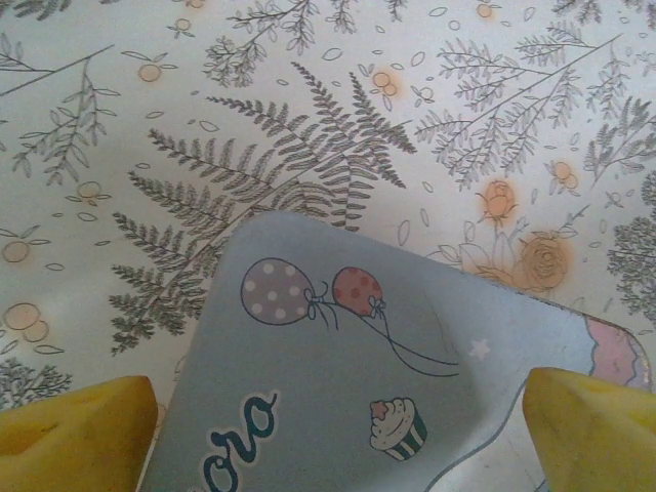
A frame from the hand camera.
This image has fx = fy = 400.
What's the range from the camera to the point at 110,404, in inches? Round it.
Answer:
3 in
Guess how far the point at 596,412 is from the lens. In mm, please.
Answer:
69 mm
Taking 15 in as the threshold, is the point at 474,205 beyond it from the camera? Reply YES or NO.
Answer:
NO
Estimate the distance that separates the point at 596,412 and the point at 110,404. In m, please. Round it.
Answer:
0.09 m
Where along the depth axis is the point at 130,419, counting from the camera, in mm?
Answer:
86 mm
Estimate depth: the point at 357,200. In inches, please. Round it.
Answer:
7 in
